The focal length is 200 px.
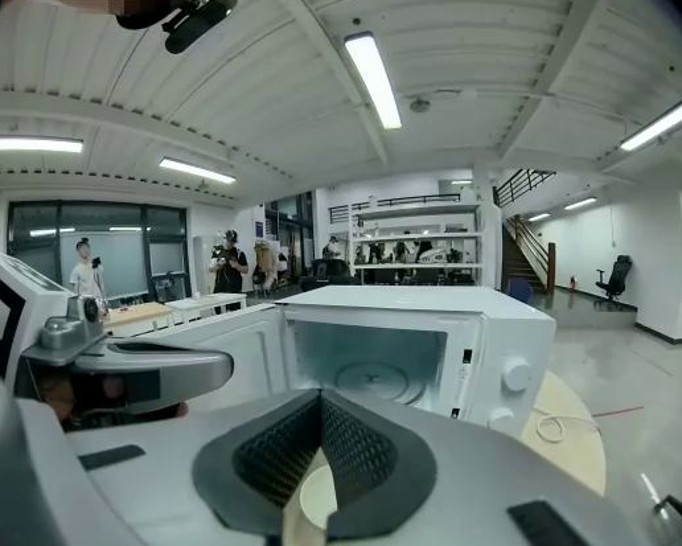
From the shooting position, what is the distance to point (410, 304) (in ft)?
0.99

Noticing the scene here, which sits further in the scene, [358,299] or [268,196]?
[268,196]

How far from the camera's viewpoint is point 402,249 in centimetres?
347.2

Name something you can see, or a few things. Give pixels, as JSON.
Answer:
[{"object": "glass turntable", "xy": [369, 378]}, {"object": "bowl", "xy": [313, 499]}, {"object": "white cable", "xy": [550, 426]}]

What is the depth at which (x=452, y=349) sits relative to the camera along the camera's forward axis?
266 mm

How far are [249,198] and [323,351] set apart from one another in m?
4.80

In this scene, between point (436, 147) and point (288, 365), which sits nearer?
point (288, 365)

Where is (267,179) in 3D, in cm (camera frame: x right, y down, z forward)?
(-139.0, -185.2, 359.0)

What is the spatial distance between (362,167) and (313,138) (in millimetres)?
1160

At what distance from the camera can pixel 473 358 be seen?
249 millimetres

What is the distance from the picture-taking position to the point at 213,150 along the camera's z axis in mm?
2293

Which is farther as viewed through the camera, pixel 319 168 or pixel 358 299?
pixel 319 168

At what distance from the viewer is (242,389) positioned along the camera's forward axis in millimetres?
285

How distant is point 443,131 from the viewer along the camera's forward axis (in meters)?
2.47

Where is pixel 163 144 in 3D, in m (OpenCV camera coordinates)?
(-2.370, -1.846, 1.917)

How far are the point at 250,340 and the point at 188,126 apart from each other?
299.3 centimetres

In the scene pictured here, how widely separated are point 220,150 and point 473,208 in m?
3.84

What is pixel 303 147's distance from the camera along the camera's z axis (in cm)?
286.7
